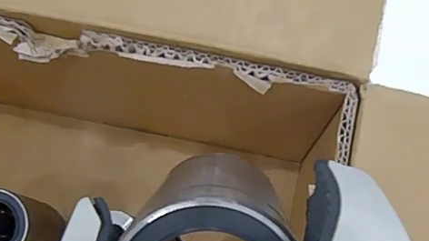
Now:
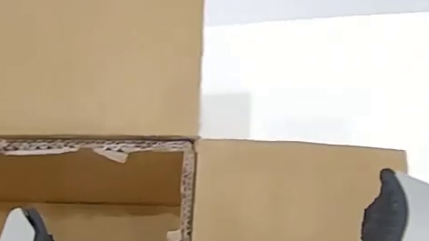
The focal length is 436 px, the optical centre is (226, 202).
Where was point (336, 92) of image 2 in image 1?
out of view
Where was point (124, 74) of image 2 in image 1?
out of view
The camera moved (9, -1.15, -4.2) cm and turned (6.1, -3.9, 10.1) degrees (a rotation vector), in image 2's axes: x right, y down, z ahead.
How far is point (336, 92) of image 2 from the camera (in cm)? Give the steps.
In image 1: out of view, so can't triangulate
Depth by eye ≈ 42.1 cm
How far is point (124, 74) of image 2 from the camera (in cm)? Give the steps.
In image 1: out of view, so can't triangulate
Depth by eye ≈ 25.9 cm
